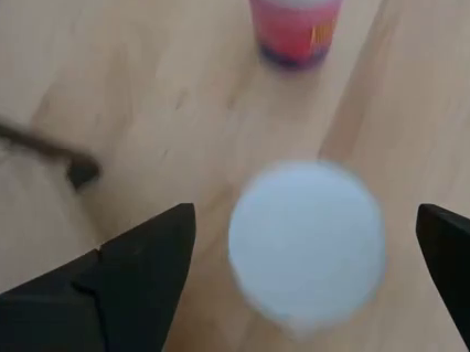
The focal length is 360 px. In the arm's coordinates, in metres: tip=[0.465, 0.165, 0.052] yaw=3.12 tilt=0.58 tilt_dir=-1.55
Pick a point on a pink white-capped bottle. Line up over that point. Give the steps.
Pink white-capped bottle: at (300, 4)
Spot straight below the gripper: (311, 217)
Error right in the image ≈ -0.003 m
Error up in the image ≈ 0.073 m
Image right, in the arm's axes = (cos(yaw), sin(yaw)) = (cos(3.12), sin(3.12)) = (-1.000, 0.022)
Image up, in the arm's axes = (-sin(yaw), cos(yaw)) = (-0.022, -1.000)
Move = error right × image right + error up × image up = -0.003 × (-1.000, 0.022) + 0.073 × (-0.022, -1.000) = (0.001, -0.073) m
New position = tip + move = (0.465, 0.165) + (0.001, -0.073) = (0.466, 0.092) m
Length of the move = √(0.001² + (-0.073)²) = 0.073 m
Lined up before moving (within 0.02 m)? 0.073 ≥ 0.02, so no
